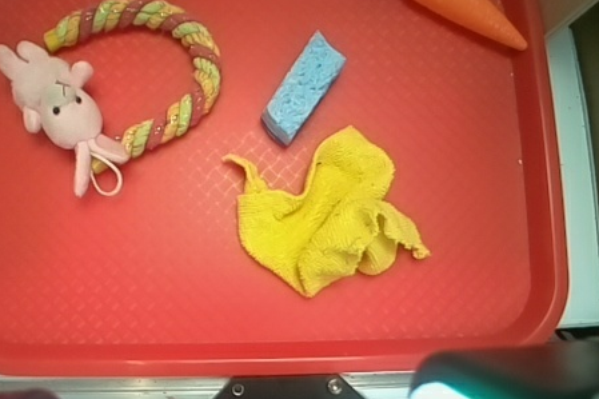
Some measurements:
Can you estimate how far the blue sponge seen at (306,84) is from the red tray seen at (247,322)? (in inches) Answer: 6.0 inches
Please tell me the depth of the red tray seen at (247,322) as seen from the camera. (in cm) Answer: 27.9 centimetres
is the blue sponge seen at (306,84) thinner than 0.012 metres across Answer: no
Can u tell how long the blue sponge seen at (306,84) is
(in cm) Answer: 6.8 centimetres
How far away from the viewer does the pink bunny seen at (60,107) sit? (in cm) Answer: 24.5 centimetres
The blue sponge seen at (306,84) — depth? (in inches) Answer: 10.6 inches
